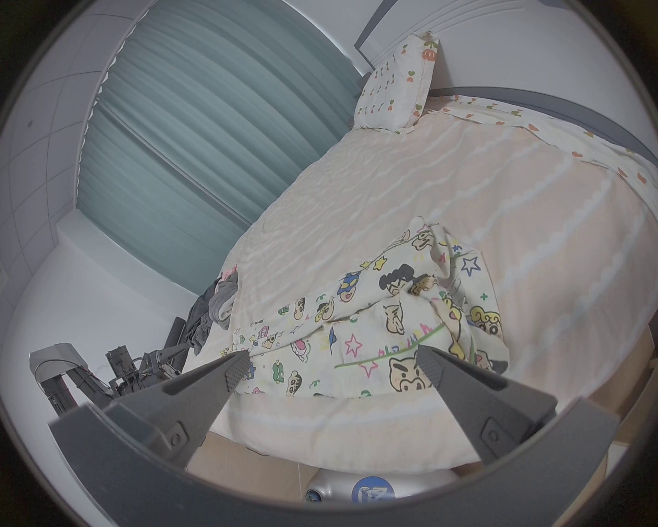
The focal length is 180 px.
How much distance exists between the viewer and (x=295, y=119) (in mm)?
1179

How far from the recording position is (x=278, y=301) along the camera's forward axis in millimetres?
442

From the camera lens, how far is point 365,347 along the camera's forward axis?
0.189 m

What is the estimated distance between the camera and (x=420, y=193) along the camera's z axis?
29.9 centimetres

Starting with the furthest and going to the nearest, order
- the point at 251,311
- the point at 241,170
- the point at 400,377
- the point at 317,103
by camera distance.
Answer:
the point at 241,170
the point at 317,103
the point at 251,311
the point at 400,377

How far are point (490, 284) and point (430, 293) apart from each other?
87 mm

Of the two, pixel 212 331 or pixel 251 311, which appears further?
pixel 212 331

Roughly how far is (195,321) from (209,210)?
1226mm

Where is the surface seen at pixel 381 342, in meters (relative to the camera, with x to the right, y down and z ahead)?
(0.056, 0.083, 0.174)

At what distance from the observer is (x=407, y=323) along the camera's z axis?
0.140 m

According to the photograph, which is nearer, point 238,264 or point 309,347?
point 309,347

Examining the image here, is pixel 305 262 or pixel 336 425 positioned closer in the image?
pixel 336 425

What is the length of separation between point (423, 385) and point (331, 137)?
1.671 meters

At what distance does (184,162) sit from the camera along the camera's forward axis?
122.5 centimetres

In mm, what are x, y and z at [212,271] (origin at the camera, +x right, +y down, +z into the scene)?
(-1519, 100, 2081)

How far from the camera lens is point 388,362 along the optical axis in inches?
6.22

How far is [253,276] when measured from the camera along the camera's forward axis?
26.91 inches

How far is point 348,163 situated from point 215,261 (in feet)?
6.637

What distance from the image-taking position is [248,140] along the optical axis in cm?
122.9

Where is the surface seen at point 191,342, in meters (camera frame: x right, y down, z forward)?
(-0.751, 0.430, 0.775)

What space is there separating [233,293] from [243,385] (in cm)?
45.6

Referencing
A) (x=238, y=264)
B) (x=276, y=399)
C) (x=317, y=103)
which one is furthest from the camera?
(x=317, y=103)

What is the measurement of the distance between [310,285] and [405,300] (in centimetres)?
26.4
